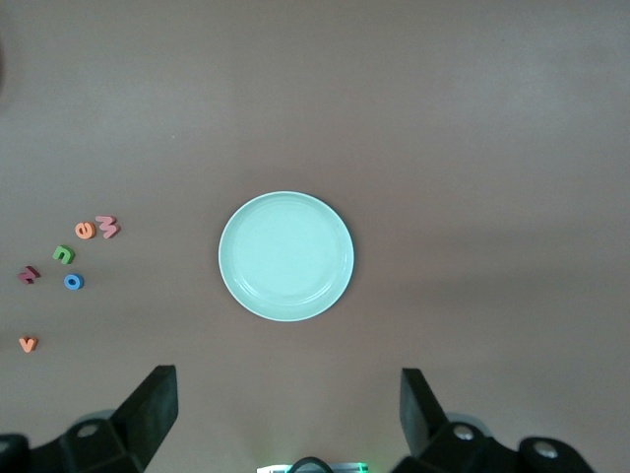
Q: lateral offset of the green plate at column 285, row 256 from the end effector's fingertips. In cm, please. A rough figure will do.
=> left by 3
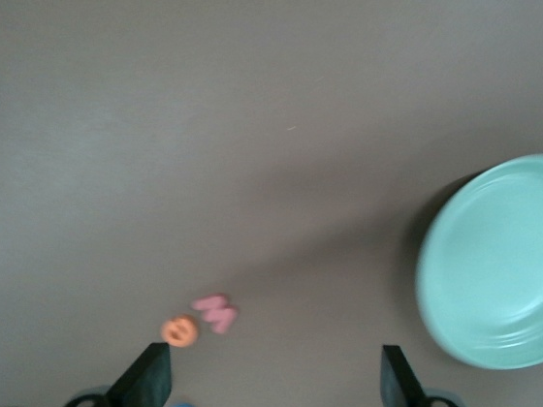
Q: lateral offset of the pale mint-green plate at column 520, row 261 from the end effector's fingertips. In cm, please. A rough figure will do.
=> right by 22
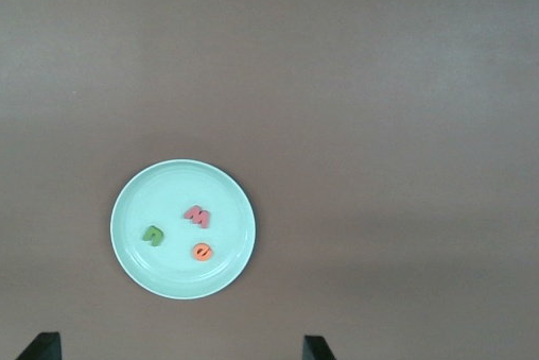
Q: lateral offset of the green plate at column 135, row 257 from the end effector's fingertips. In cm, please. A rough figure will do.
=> left by 10
